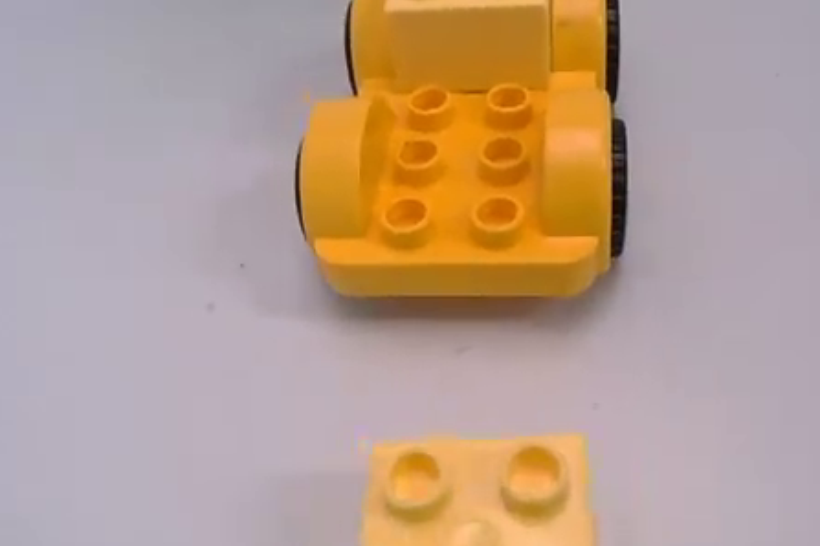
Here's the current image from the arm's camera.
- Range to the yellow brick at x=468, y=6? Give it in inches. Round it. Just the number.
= 5
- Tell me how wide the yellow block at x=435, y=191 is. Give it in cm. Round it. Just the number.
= 5
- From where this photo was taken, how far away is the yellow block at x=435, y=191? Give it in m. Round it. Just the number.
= 0.13
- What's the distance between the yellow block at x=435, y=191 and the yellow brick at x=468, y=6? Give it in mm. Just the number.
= 37
